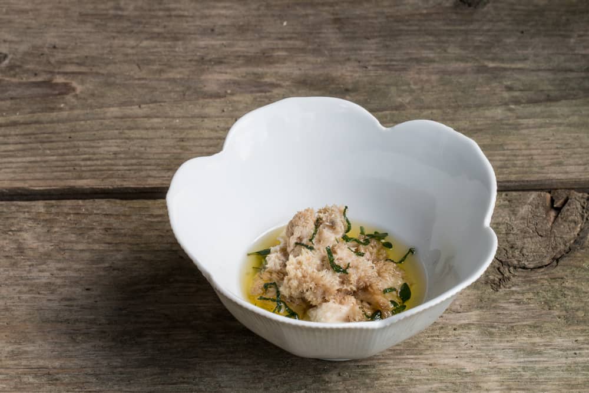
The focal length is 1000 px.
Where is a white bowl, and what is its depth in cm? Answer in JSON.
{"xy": [338, 172], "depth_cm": 51.4}
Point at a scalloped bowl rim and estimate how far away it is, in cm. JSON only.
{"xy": [366, 323], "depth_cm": 38.6}
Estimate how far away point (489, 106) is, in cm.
58.0
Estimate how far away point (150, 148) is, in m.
0.558
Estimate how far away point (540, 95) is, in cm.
58.4
